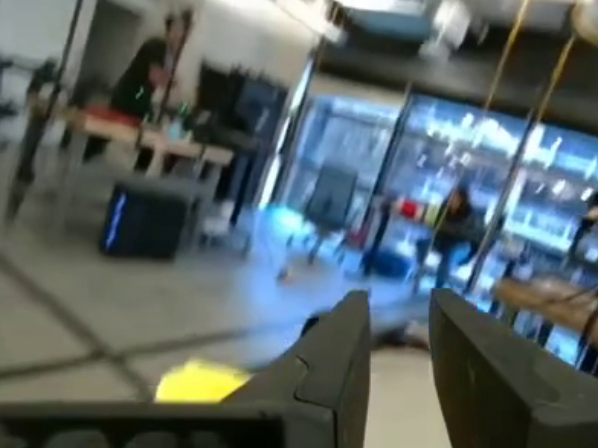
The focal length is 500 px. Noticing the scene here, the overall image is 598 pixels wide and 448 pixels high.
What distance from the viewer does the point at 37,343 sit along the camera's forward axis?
225.2cm

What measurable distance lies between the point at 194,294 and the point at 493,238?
2.810 m

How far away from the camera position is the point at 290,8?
538.7 cm

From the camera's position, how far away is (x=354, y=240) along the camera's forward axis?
5485 millimetres

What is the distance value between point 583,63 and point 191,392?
4995mm

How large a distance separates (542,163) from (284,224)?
2.939m

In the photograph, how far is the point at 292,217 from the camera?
19.381 ft

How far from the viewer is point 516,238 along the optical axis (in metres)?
4.456

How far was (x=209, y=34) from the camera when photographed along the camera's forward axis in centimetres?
506.8

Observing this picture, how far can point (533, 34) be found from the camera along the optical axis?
458.8cm

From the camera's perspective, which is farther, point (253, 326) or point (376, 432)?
point (253, 326)

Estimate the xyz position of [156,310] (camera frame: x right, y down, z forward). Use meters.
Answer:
(-0.815, 0.500, 2.978)

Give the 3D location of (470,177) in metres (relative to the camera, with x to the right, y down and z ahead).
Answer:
(1.730, -0.470, 4.814)

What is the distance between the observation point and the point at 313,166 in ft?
18.983

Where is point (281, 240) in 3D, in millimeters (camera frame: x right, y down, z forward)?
(-186, 186, 5818)

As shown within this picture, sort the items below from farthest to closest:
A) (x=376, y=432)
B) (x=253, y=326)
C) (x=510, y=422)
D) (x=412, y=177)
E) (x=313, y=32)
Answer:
(x=313, y=32) → (x=412, y=177) → (x=253, y=326) → (x=376, y=432) → (x=510, y=422)

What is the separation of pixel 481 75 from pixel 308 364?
5.327m

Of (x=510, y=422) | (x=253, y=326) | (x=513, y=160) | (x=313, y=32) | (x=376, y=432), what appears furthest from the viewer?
(x=313, y=32)

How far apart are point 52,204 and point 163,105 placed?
3.454 feet

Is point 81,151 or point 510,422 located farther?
point 81,151

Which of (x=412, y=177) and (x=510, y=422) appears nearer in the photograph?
(x=510, y=422)

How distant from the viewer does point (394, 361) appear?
2.559ft

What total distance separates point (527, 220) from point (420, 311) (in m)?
1.343
